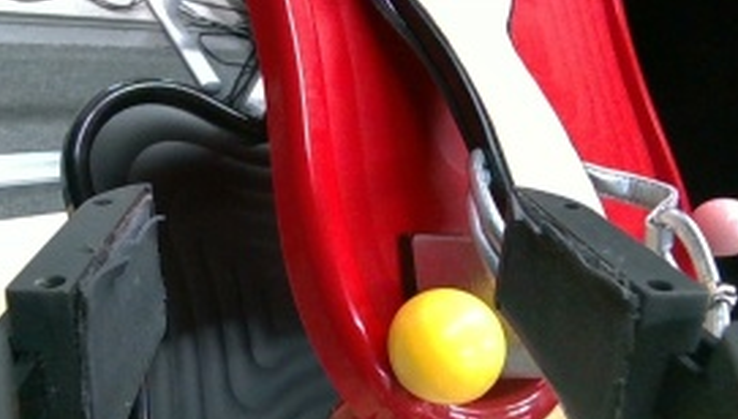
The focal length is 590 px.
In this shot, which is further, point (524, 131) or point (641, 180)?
point (641, 180)

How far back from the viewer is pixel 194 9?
207.3 centimetres

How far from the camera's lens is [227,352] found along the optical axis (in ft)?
1.20

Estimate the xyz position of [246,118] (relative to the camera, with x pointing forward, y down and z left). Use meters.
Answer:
(0.405, -0.063, 0.086)

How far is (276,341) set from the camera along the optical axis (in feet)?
1.29

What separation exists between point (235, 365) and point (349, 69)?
23.4cm

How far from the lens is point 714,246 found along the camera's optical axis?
0.34 m

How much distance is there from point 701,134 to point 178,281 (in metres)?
1.19

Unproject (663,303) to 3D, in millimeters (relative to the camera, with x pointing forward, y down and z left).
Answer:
(74, 11, -35)

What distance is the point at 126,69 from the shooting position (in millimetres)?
1684

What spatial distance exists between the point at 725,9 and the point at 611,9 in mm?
988

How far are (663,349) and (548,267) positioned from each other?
0.02 meters

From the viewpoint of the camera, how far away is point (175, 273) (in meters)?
0.35

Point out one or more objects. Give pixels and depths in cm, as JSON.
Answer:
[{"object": "yellow ball", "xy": [447, 346], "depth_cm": 15.6}, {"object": "red top tray", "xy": [330, 183], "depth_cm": 18.1}]

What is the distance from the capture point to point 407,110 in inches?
8.65

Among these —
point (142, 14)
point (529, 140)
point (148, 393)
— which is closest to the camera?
point (529, 140)

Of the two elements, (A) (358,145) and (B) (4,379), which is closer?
(B) (4,379)

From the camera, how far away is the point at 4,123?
1.32 metres
